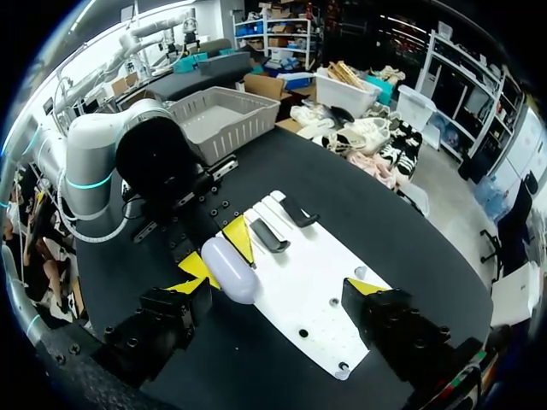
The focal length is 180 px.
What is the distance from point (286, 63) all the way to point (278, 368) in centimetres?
377.5

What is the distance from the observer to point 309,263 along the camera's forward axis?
256 millimetres

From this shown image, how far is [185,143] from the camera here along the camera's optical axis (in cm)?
14.1

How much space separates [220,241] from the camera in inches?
4.70

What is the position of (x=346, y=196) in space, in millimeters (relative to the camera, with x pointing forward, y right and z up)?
(332, 135, 36)

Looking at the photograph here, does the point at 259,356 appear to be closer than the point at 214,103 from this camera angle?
Yes

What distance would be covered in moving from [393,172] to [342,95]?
618 millimetres

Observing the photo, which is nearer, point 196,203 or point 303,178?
point 196,203

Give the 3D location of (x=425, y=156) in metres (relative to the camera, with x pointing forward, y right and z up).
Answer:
(1.640, 1.888, 0.739)

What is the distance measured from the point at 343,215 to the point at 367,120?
2.449 ft

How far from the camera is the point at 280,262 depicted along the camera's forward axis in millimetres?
258

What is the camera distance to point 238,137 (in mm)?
389

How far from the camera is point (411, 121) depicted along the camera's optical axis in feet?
2.882

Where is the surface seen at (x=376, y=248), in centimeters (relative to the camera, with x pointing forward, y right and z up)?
(27.1, 16.9, -5.9)

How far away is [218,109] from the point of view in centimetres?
55.4

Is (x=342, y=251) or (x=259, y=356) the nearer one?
(x=259, y=356)

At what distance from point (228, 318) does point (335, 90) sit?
122.7 cm

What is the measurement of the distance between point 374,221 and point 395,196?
100mm

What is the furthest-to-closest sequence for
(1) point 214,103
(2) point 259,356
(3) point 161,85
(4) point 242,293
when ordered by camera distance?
1. (3) point 161,85
2. (1) point 214,103
3. (2) point 259,356
4. (4) point 242,293

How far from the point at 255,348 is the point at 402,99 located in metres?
1.442

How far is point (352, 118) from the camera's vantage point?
721mm

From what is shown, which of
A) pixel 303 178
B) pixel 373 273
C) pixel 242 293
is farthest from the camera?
pixel 303 178

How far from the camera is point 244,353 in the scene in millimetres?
192
